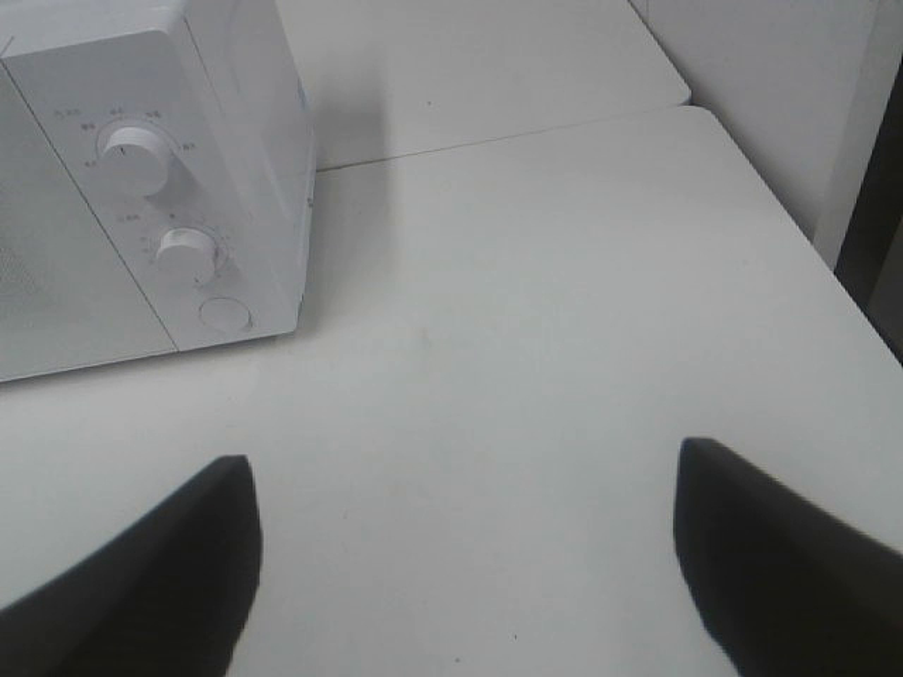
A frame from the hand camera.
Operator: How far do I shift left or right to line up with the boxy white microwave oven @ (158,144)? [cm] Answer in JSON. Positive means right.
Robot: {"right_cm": -16.4}
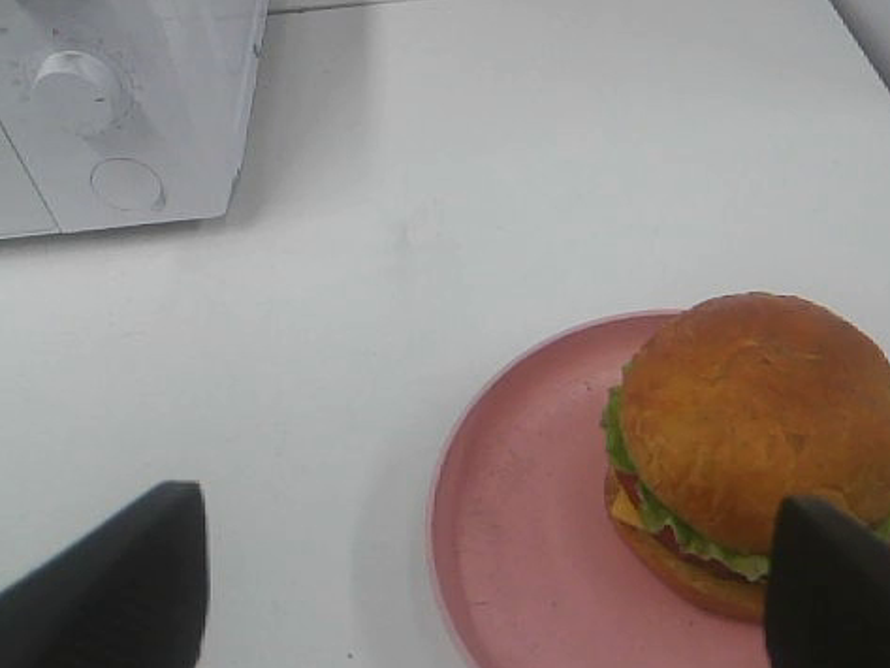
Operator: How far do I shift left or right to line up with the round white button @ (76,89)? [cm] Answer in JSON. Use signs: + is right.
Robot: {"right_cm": -18.8}
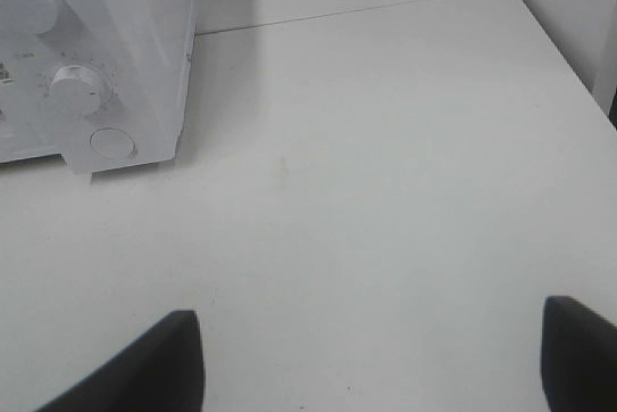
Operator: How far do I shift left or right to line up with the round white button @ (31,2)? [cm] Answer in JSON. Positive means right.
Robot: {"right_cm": -21.9}
